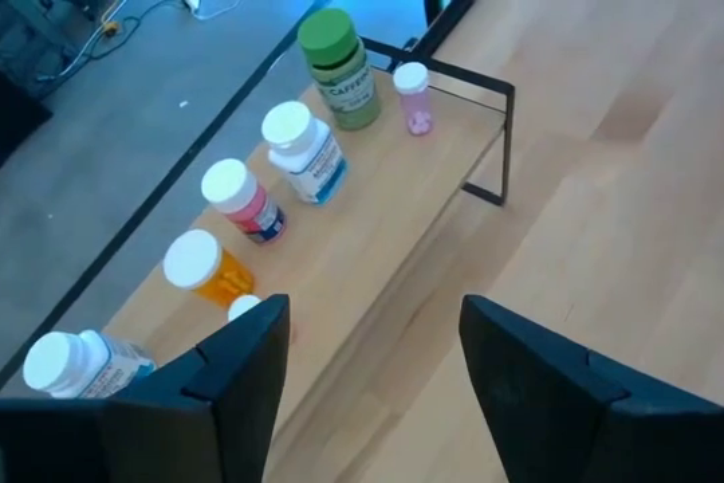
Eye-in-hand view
Sideways, where's the small pink bottle located at [409, 74] compared to the fingertips?
4.7cm right
Sideways, where's the white cap located at [192, 256] compared to the fingertips?
11.4cm left
Sideways, where's the translucent white bottle located at [306, 154] compared to the fingertips?
3.2cm left
how far do the fingers have to go forward to get to the translucent white bottle located at [306, 154]
23.9cm
how much up/down does the arm need to go, in the gripper's own frame, to face the translucent white bottle located at [306, 154] straight on
0.8cm up
